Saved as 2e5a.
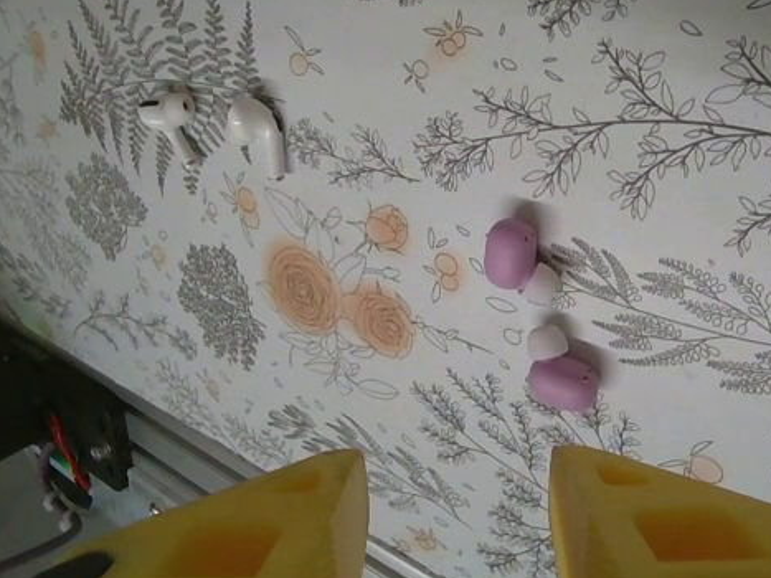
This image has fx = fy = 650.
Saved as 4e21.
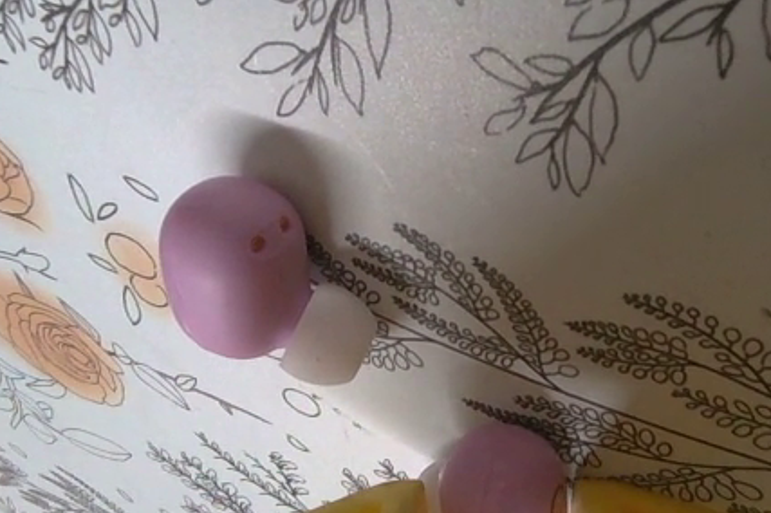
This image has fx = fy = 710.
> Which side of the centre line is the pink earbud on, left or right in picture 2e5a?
Right.
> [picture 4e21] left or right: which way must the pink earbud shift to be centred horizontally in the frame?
Right.
